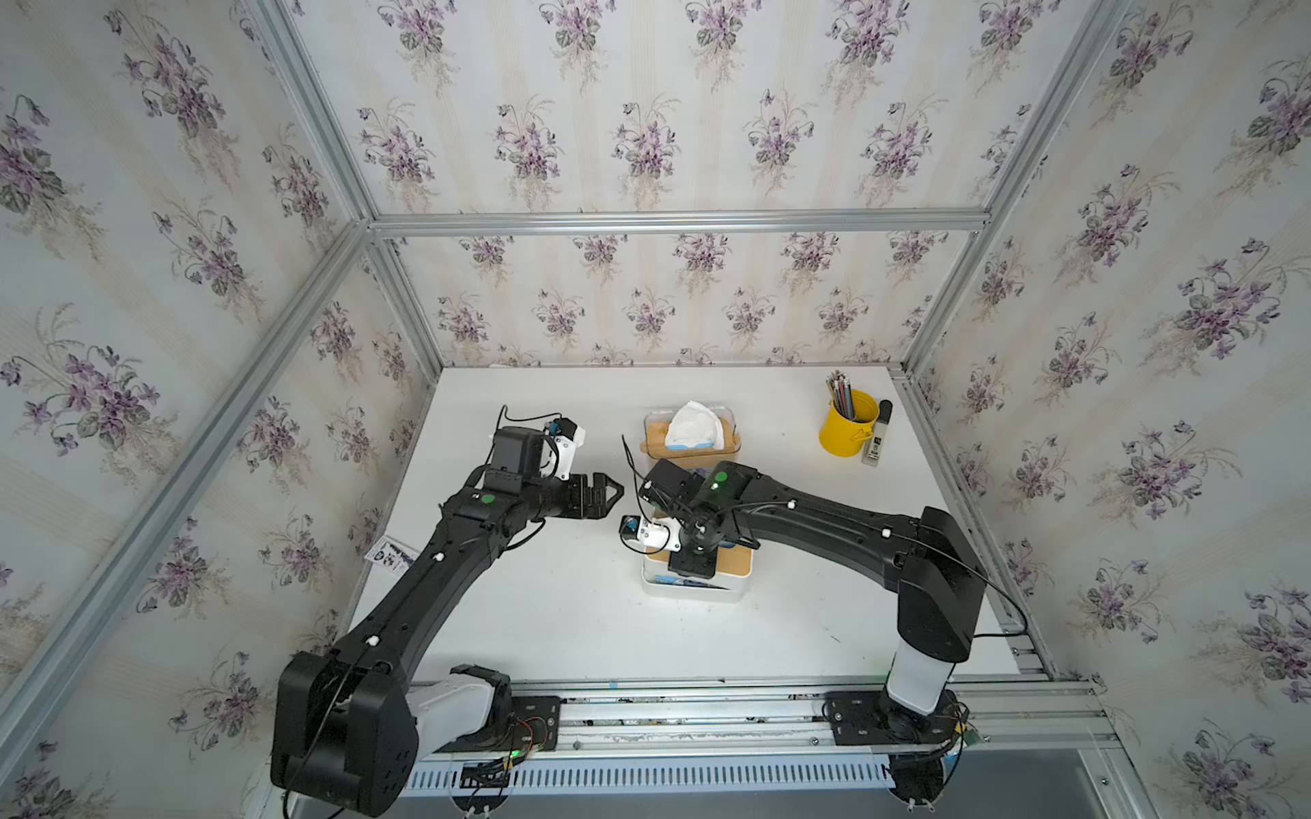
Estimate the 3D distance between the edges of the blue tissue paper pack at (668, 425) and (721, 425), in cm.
10.4
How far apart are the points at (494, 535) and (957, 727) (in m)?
0.734
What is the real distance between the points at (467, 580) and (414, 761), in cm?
15.7
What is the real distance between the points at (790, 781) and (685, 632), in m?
0.247
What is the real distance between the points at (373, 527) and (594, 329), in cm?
62.9
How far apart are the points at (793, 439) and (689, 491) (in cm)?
52.1
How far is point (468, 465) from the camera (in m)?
0.638
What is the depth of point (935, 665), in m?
0.539
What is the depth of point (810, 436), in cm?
110.8
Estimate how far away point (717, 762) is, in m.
0.720
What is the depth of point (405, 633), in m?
0.446
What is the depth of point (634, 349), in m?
1.240
